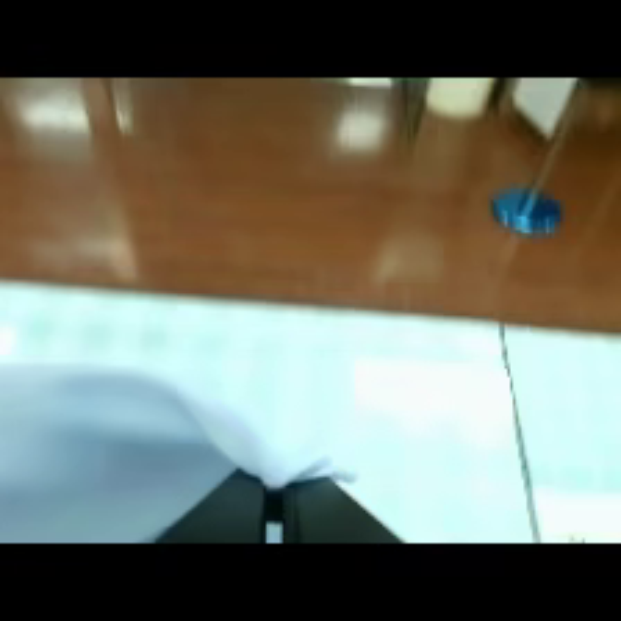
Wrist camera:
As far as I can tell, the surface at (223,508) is 5.8 inches from the camera.
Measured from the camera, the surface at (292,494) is 6.5 inches away.
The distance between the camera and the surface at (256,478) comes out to 6.6 inches.
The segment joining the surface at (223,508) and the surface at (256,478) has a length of 0.9 inches.
